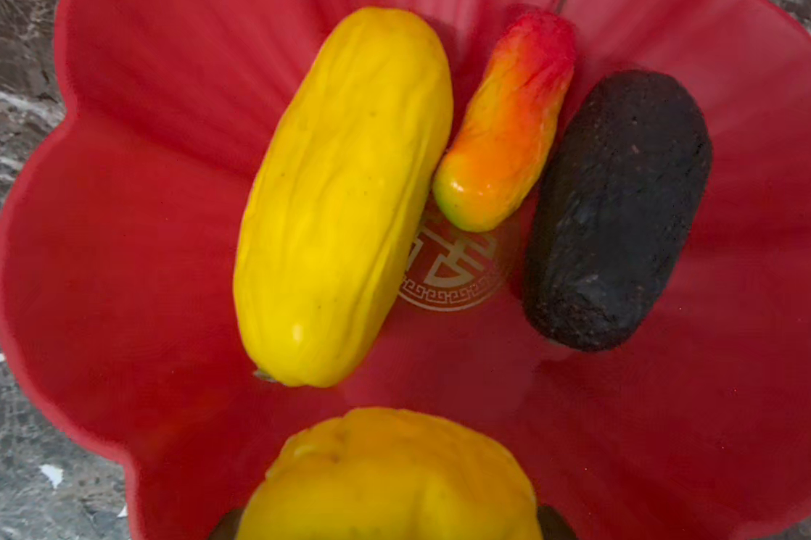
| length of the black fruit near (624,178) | 90 millimeters |
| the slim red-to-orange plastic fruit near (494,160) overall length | 81 millimeters |
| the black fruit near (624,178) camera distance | 149 millimeters |
